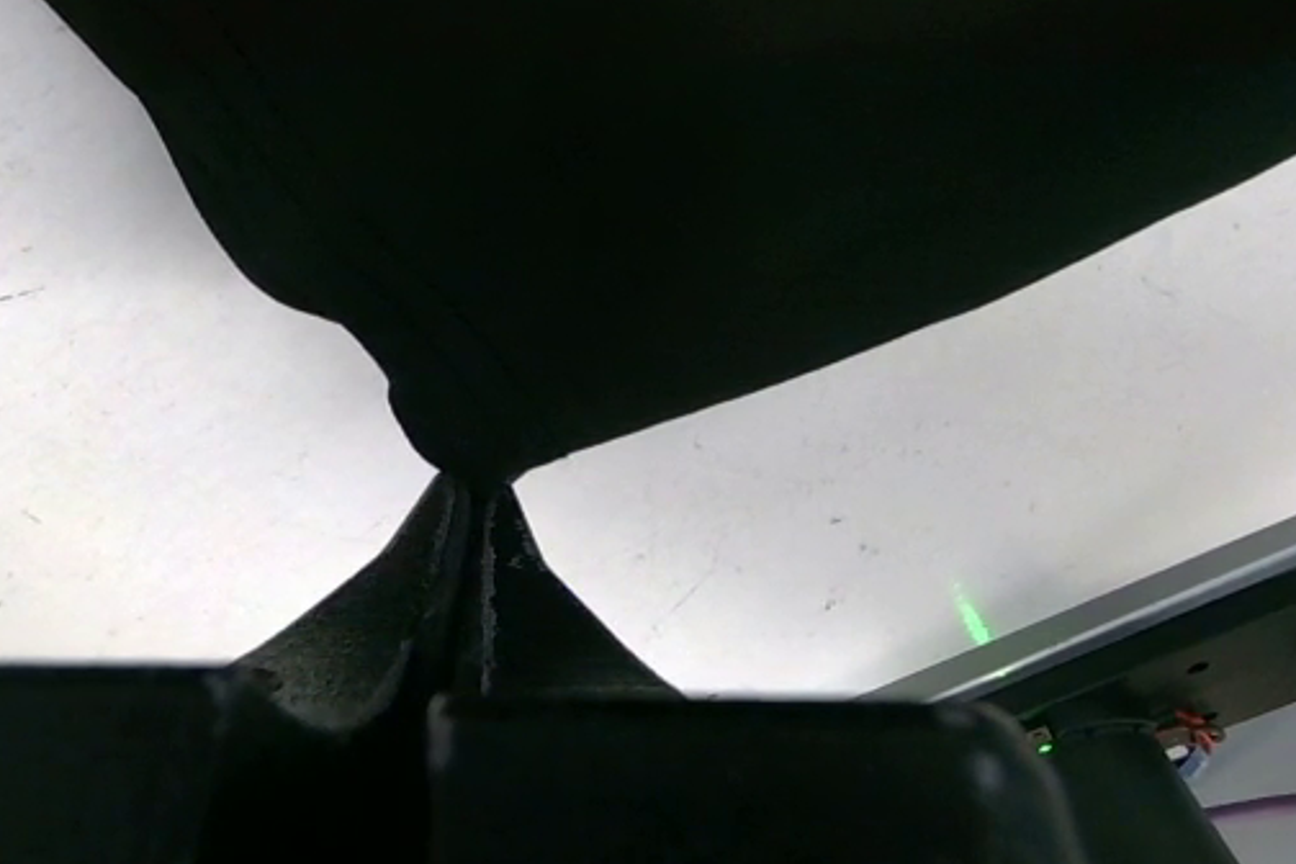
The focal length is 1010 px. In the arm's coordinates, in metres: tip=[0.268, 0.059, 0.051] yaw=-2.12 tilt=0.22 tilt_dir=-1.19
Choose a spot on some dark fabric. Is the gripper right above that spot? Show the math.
Dark fabric: at (633, 88)
Where the gripper would land: (455, 322)
Offset right in the image ≈ 0.029 m
Offset up in the image ≈ 0.043 m
Image right, in the arm's axes = (cos(yaw), sin(yaw)) = (cos(-2.12), sin(-2.12)) = (-0.522, -0.853)
Image up, in the arm's axes = (-sin(yaw), cos(yaw)) = (0.853, -0.522)
Move = offset right × image right + offset up × image up = 0.029 × (-0.522, -0.853) + 0.043 × (0.853, -0.522) = (0.022, -0.047) m
Goal = tip + move = (0.268, 0.059) + (0.022, -0.047) = (0.290, 0.012) m
Distance to move = √(0.022² + (-0.047)²) = 0.052 m
Lined up (within 0.02 m)? 0.052 ≥ 0.02, so no
